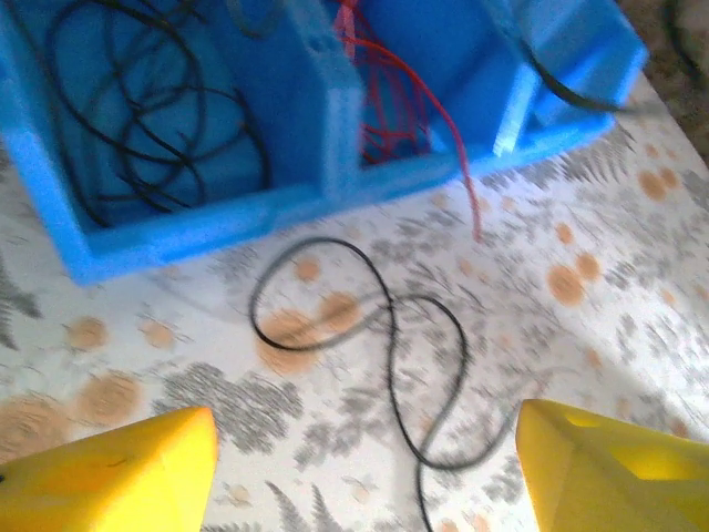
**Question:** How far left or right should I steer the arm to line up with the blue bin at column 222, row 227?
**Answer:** About 7.9 centimetres to the left, I think.

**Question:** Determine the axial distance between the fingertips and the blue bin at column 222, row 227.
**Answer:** Approx. 15.7 centimetres.

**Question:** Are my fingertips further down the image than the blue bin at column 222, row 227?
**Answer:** Yes.

